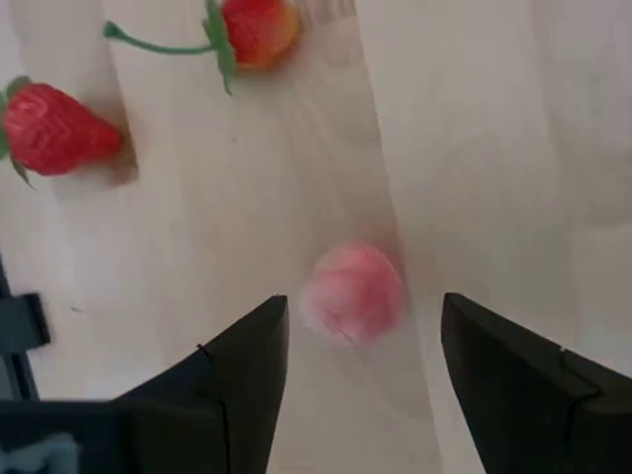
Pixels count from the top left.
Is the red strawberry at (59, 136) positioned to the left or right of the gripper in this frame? left
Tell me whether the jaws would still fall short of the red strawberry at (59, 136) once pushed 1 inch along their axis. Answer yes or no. yes
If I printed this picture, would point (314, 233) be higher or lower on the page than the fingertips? higher
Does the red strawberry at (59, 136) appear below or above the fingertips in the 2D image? above
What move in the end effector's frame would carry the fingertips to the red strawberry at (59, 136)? left: 10.3 cm; up: 3.8 cm; forward: 5.5 cm
